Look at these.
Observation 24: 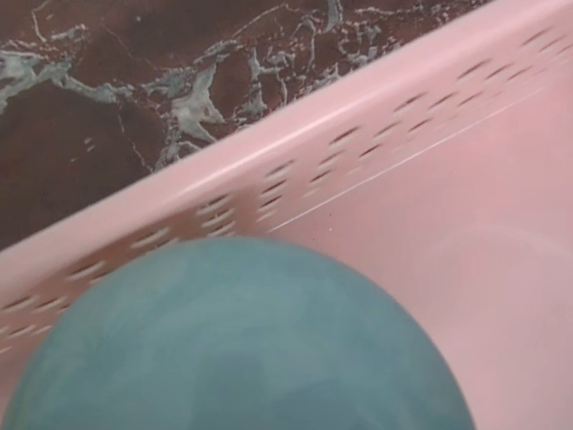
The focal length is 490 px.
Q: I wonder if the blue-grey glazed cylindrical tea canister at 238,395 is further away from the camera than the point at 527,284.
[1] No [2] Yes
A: [1]
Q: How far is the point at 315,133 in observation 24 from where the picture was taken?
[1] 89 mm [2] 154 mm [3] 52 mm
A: [1]
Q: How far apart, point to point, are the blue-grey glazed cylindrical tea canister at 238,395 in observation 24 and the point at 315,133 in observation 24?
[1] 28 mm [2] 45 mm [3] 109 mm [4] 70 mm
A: [2]
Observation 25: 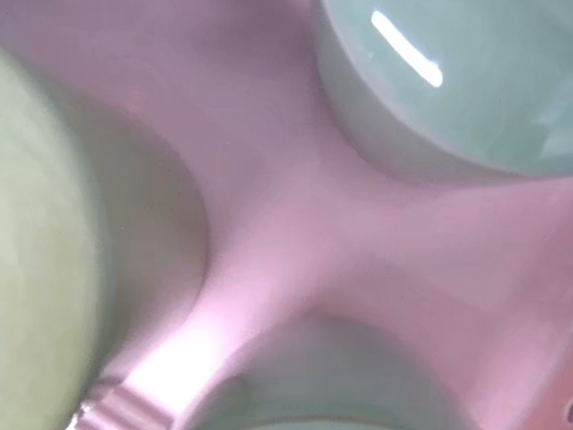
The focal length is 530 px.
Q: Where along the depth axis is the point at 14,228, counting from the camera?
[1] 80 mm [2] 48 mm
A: [1]
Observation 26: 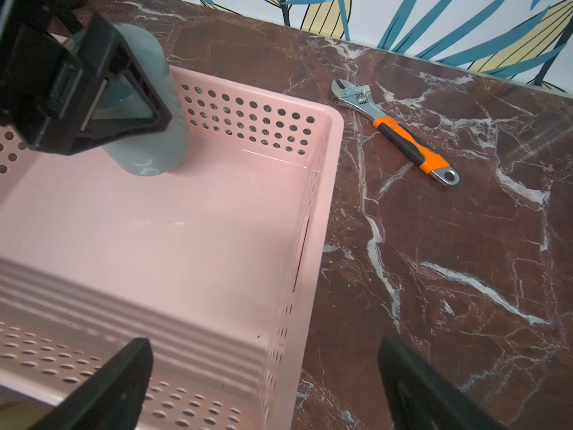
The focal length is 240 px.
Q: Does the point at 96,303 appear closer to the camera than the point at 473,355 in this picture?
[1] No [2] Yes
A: [2]
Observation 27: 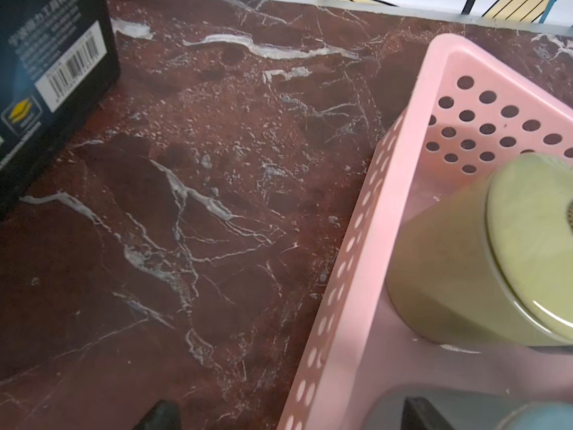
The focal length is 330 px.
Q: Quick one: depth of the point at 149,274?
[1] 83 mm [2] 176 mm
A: [2]
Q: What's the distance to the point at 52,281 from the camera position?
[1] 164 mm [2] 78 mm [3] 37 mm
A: [1]
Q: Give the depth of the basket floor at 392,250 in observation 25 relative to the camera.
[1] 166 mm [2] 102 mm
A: [1]
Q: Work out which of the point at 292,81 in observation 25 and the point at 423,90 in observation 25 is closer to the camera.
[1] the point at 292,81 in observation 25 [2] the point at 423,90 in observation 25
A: [2]
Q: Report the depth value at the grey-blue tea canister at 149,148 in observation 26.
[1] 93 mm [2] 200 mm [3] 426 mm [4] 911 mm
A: [2]
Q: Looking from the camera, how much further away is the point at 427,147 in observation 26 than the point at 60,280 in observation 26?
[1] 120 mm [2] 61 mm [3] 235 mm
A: [1]
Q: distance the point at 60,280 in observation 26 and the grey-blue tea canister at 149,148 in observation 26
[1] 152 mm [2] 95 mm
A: [1]
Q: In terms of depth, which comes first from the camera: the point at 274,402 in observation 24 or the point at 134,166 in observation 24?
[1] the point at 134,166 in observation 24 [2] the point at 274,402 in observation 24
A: [2]
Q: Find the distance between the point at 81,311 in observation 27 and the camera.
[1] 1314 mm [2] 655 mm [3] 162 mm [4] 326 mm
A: [3]
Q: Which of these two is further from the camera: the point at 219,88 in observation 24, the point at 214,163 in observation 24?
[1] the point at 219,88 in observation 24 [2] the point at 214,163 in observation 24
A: [1]
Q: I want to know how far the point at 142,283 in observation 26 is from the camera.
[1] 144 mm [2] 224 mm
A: [2]
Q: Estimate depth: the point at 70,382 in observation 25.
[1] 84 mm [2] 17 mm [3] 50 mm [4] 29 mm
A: [1]
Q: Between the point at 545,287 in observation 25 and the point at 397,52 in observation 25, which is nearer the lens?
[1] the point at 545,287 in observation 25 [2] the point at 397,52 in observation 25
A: [2]
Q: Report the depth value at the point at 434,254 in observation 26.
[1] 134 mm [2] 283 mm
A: [2]
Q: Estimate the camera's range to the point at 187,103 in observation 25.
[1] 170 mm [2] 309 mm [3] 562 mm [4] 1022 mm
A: [1]
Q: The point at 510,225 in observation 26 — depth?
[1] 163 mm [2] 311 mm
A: [2]
